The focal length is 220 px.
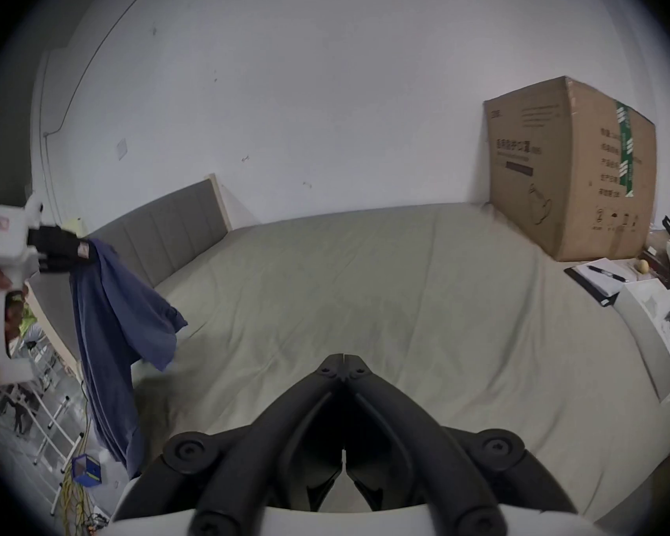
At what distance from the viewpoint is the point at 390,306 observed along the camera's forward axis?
1.419 feet

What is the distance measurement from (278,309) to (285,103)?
0.995 meters

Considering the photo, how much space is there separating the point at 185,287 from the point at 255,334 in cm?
47.0

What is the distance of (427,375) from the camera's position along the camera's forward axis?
284mm

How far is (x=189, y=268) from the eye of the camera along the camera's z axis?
0.874 m

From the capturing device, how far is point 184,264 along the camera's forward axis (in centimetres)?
96.3

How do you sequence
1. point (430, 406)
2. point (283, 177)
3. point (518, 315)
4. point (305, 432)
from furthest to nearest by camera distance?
1. point (283, 177)
2. point (518, 315)
3. point (430, 406)
4. point (305, 432)

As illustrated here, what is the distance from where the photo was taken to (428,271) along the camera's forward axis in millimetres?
508

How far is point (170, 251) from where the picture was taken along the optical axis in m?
0.882

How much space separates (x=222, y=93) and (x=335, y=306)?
1309 mm

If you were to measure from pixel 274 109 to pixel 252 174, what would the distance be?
1.259 ft

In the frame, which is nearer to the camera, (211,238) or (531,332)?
(531,332)

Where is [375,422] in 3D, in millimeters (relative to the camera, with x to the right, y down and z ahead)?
(13, 53, 63)

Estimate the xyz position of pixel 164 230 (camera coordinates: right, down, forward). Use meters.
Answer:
(-0.804, -0.171, 0.847)

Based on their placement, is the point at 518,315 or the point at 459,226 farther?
the point at 459,226

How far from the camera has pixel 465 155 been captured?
83.1 cm

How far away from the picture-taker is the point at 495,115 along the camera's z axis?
2.040ft

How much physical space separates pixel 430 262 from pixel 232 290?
55.8cm

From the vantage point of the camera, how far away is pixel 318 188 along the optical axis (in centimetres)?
109.5

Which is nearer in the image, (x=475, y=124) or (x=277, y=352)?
(x=277, y=352)

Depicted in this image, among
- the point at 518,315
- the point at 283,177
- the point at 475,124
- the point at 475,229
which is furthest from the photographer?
the point at 283,177

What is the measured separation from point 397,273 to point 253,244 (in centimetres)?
66.8

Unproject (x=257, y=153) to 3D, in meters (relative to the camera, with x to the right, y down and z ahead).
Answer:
(-0.426, -0.615, 1.063)
